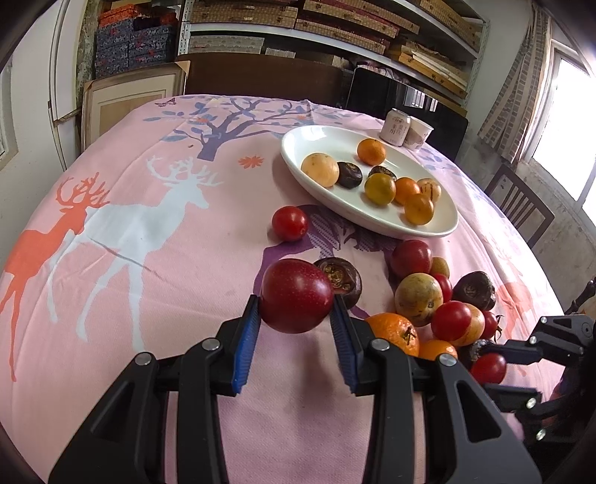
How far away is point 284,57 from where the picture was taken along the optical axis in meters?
0.89

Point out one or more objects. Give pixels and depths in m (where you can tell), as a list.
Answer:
- lone tomato (289, 223): 0.183 m
- white oval plate (296, 147): 0.284 m
- dark red round fruit (294, 287): 0.102 m
- paper cup (419, 134): 0.480 m
- can (395, 129): 0.476 m
- chair (522, 205)

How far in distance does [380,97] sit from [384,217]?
117.2 cm

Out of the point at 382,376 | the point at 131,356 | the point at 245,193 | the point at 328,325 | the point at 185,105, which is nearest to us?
the point at 382,376

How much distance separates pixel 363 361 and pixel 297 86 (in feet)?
4.24

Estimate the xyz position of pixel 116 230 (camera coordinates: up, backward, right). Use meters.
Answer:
(0.013, -0.155, -0.155)

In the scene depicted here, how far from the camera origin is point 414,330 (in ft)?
0.38

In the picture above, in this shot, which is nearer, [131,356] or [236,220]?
[131,356]

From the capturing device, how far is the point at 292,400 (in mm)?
109

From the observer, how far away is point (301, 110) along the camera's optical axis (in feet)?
1.68

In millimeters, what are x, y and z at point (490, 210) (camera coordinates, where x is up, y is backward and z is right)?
(79, -377, 446)

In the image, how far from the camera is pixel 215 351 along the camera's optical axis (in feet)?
0.24

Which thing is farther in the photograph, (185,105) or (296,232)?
(185,105)

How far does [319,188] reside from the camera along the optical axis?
0.659ft

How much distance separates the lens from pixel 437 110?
1080 mm

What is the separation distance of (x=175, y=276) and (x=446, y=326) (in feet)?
0.63

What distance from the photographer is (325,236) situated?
0.700ft

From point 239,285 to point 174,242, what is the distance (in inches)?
2.59
